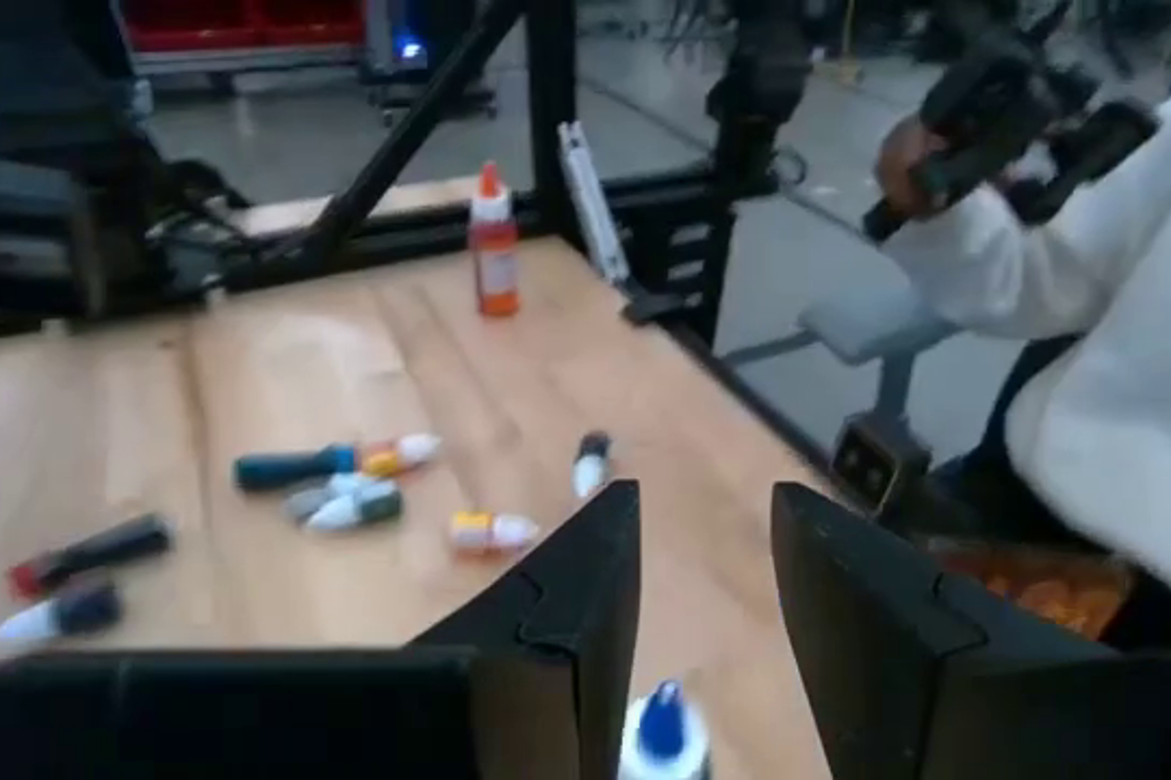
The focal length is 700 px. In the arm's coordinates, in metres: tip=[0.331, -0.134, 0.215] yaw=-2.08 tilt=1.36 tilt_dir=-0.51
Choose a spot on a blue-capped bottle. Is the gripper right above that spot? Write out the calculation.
Blue-capped bottle: pixel (662, 733)
Going straight down, the gripper lands: below the picture
Offset right in the picture ≈ -0.002 m
Offset up in the picture ≈ 0.036 m
Picture right, in the arm's axes = (cos(yaw), sin(yaw)) = (cos(-2.08), sin(-2.08)) = (-0.487, -0.873)
Picture up, in the arm's axes = (-sin(yaw), cos(yaw)) = (0.873, -0.487)
Move = offset right * picture right + offset up * picture up = -0.002 * (-0.487, -0.873) + 0.036 * (0.873, -0.487) = (0.032, -0.016) m
Target = tip + move = (0.331, -0.134) + (0.032, -0.016) = (0.363, -0.150) m
Length of the move = sqrt(0.032^2 + (-0.016)^2) = 0.036 m
Lined up (within 0.02 m)? 0.036 >= 0.02, so no
